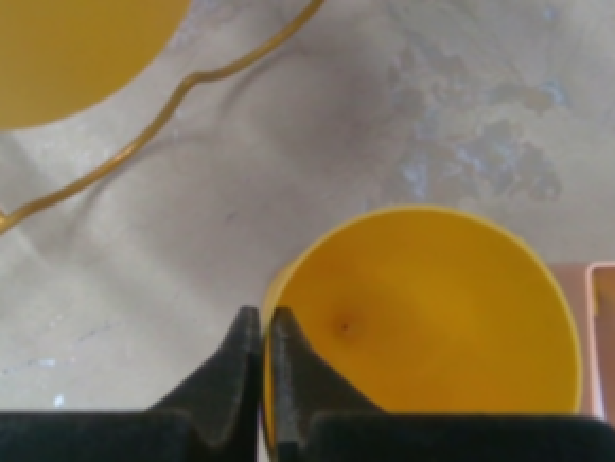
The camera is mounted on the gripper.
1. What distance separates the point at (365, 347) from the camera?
197 millimeters.
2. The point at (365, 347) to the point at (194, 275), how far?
127 millimeters.
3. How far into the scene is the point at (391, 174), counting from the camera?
314 millimeters.
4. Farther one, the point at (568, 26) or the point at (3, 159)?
The point at (568, 26).
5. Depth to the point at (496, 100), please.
329 millimeters.
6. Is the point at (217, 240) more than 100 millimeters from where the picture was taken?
Yes.
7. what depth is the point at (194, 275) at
291 millimeters.
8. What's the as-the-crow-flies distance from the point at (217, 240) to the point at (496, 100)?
185 millimeters.
